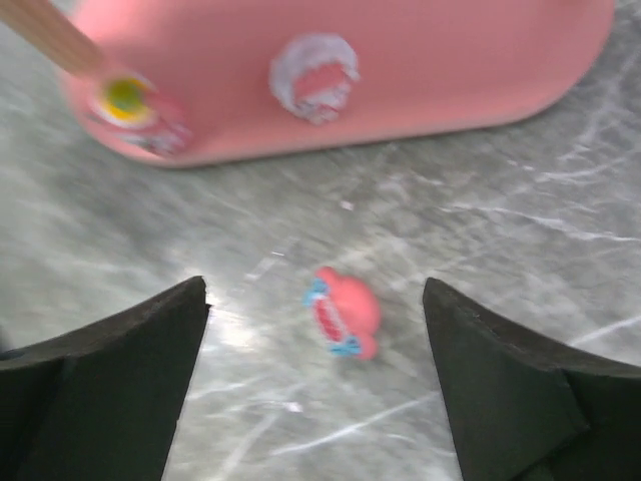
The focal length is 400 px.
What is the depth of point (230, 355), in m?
0.273
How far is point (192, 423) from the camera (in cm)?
26.7
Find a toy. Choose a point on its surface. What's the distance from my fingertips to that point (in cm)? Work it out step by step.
Where the fingertips would meet: at (314, 287), depth ~ 14.9 cm
Toy: at (344, 305), depth ~ 21.8 cm
Ahead = object depth - fingertip depth = 21.8 - 14.9 = 6.9 cm
Right of the fingertips ~ 1.4 cm
Down from the fingertips ~ 1.8 cm
Straight-line distance = sqrt(ahead**2 + right**2 + down**2) = sqrt(6.9**2 + 1.4**2 + 1.8**2) = 7.3 cm
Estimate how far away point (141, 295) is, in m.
0.288
